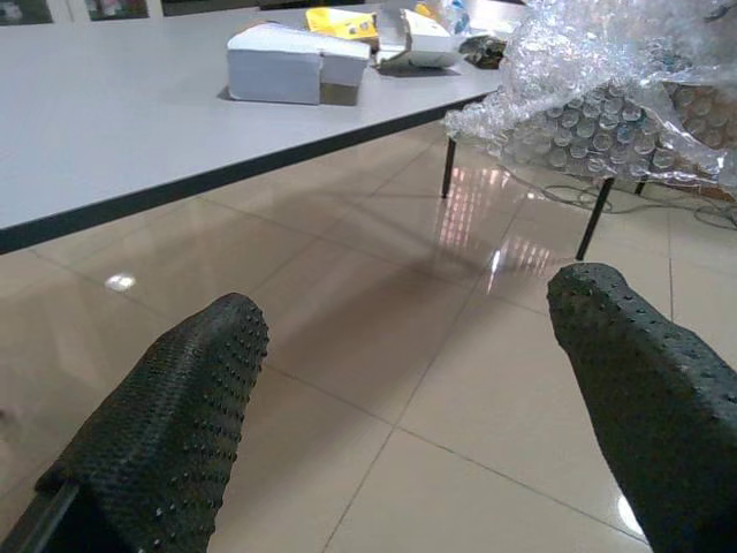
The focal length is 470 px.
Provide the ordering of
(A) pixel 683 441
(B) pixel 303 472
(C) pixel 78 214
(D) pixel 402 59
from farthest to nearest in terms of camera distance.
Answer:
(B) pixel 303 472 → (D) pixel 402 59 → (C) pixel 78 214 → (A) pixel 683 441

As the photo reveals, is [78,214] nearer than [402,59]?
Yes

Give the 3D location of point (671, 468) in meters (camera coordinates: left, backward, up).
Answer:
(-0.041, -0.063, -0.026)

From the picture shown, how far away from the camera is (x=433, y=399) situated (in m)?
0.992

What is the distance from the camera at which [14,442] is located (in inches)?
33.55

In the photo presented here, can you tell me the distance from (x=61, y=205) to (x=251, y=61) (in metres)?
0.263

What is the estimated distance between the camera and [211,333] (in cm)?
7.9

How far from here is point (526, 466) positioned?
2.934 ft

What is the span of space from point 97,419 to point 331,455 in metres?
0.887

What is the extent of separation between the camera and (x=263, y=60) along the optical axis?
1.622ft

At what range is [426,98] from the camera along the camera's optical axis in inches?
22.34

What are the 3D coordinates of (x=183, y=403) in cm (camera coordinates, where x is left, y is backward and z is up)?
(2.6, -6.5, -1.7)

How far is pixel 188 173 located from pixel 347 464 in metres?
0.673

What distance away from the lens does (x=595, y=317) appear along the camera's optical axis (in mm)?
85

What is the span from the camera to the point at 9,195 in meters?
0.328

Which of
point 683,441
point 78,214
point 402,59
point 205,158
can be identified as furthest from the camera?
point 402,59

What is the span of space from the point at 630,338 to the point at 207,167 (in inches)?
14.55

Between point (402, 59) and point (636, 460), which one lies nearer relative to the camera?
point (636, 460)

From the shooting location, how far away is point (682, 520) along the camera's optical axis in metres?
0.061

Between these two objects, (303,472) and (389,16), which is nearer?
(389,16)

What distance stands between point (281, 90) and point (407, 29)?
23.8 centimetres

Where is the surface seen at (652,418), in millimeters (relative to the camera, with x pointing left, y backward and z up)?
(-41, -67, -20)

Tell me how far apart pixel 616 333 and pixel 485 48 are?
2.435 feet
